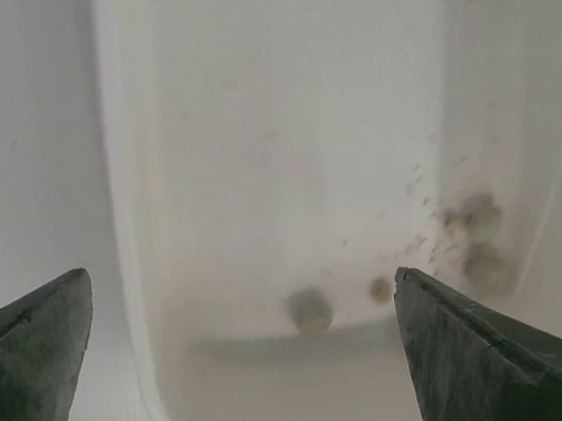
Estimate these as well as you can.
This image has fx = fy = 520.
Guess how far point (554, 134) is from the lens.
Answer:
Roughly 39.8 cm.
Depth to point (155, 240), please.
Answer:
35.8 cm.
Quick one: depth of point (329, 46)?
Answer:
Close to 37.3 cm.
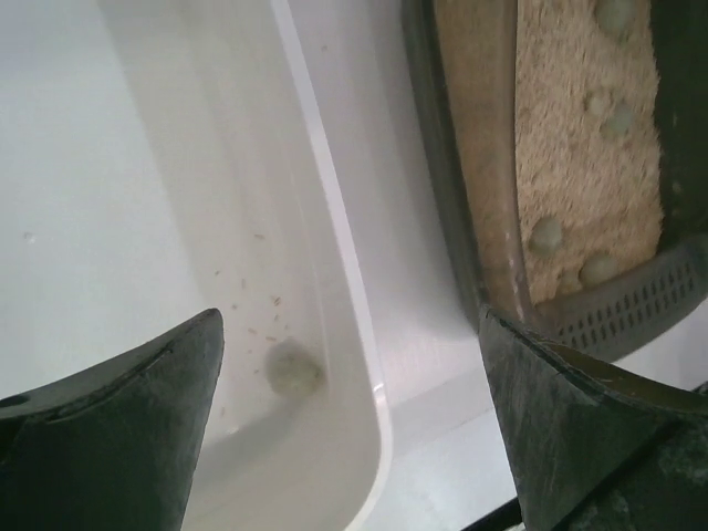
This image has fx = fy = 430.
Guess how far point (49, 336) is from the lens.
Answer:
Roughly 26.6 cm.
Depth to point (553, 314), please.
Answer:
31.9 cm.
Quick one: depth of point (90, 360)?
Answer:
Close to 27.6 cm.
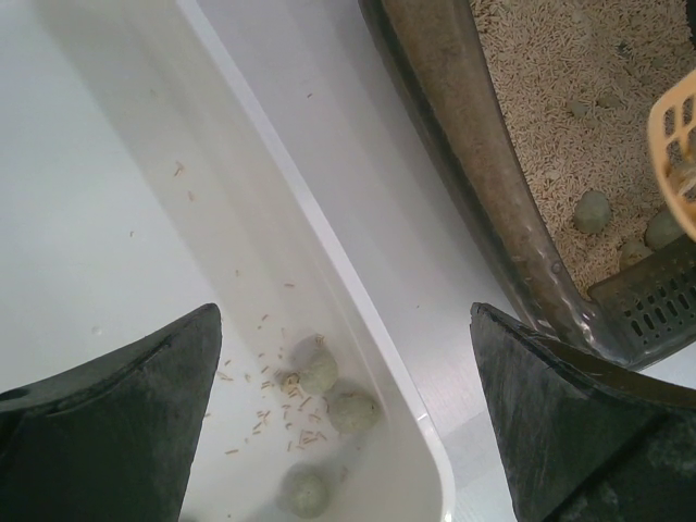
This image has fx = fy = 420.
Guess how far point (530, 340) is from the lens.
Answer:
Roughly 10.5 cm.
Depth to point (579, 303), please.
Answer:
26.1 cm.
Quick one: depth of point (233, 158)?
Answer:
Close to 29.5 cm.
